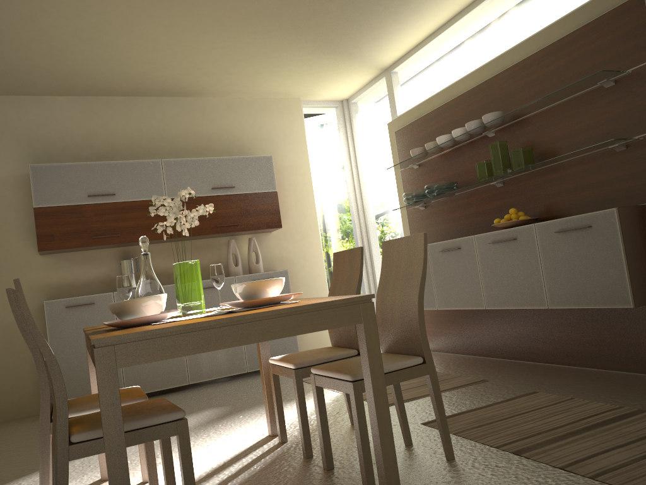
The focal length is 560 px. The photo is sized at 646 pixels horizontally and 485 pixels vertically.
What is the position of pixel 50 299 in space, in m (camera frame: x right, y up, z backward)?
(-2.56, -0.54, -5.25)

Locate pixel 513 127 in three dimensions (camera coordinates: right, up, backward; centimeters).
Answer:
(145, 87, -427)

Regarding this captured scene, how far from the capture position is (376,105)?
6.32m

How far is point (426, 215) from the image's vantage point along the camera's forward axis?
17.7ft

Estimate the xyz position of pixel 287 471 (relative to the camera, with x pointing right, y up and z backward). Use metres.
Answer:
(-0.17, -1.08, -2.64)

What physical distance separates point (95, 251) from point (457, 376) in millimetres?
3585

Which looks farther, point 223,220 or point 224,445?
point 223,220

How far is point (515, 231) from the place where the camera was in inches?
153

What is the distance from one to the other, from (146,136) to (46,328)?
6.95ft

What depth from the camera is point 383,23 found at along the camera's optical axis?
489 centimetres

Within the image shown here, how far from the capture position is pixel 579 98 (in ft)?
12.2

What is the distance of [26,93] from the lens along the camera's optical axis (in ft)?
17.4

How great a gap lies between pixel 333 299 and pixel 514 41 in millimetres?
3232

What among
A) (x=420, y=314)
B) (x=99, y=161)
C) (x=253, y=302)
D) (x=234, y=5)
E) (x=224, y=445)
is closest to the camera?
(x=253, y=302)

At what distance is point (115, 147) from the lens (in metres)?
5.65

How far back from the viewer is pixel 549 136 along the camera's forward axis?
3957 millimetres

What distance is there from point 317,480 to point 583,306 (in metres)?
2.00

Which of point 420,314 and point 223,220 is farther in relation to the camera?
point 223,220

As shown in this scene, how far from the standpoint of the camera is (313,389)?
2.61 metres

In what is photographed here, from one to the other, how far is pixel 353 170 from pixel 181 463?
16.9 ft

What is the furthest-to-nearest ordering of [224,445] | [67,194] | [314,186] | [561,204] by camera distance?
[314,186] > [67,194] > [561,204] > [224,445]

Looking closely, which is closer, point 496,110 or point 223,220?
point 496,110

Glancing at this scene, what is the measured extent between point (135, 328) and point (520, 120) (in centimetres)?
327
